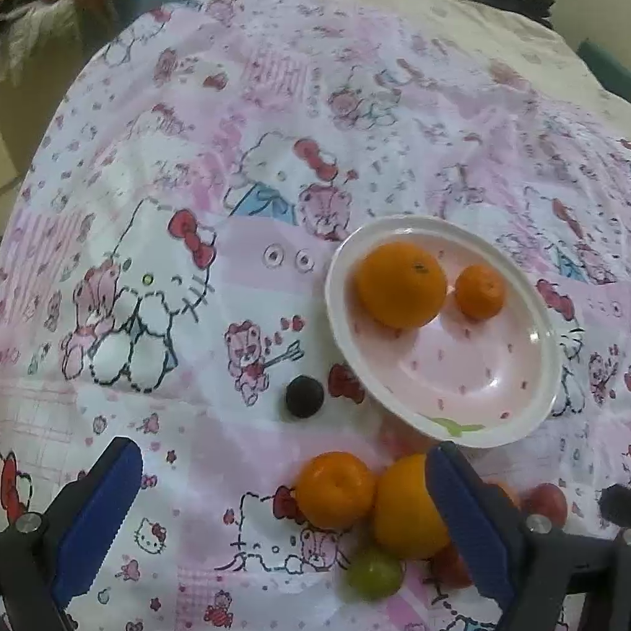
### If you stood opposite the camera facing the lens, which side is the small mandarin at pixel (x=481, y=293) on, left or right?
Left

### Suppose a depth sensor read the green fruit at pixel (x=374, y=573) as exactly as far away as the small mandarin at pixel (x=481, y=293), and the reading for the small mandarin at pixel (x=481, y=293) was accurate. Was the reading for the green fruit at pixel (x=374, y=573) too low or too high?
Too high

### Reading the image from left to right, which do you come to first, the small mandarin at pixel (x=481, y=293) or the dark plum?
The dark plum

### From which side should air be blown at the pink plate at pixel (x=496, y=370) to move it toward the photo's middle, right or left?
Right

### Imagine walking toward the camera from a point far beyond both objects along its line of sight. Which would you reach second, the small mandarin at pixel (x=481, y=293) or the green fruit at pixel (x=374, y=573)?
The green fruit

